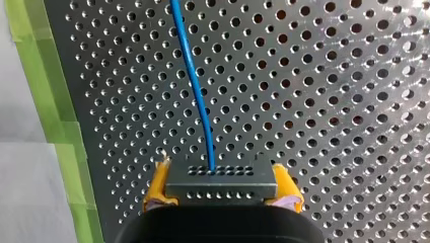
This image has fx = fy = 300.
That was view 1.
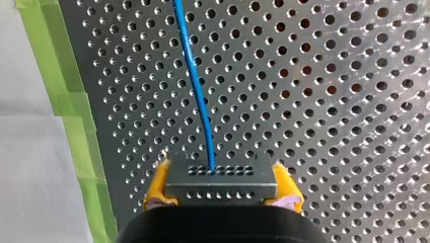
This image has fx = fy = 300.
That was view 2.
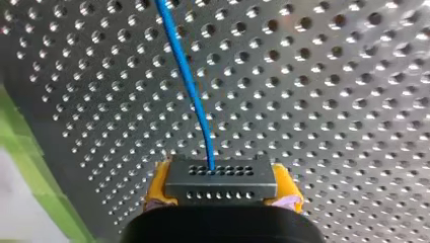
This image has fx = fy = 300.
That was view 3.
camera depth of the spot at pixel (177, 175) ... 11.6 cm
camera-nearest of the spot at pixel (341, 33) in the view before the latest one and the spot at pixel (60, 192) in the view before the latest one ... the spot at pixel (341, 33) in the view before the latest one
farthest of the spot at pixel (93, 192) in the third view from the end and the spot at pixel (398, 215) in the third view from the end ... the spot at pixel (93, 192) in the third view from the end
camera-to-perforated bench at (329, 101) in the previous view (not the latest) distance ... 27.9 cm
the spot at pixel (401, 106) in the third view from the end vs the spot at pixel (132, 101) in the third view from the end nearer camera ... the spot at pixel (401, 106) in the third view from the end
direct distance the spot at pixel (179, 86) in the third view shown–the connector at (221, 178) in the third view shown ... 13.3 cm
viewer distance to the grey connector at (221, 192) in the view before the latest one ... 11.1 cm
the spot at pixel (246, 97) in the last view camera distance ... 23.1 cm
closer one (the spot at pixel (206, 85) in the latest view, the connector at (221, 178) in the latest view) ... the connector at (221, 178) in the latest view
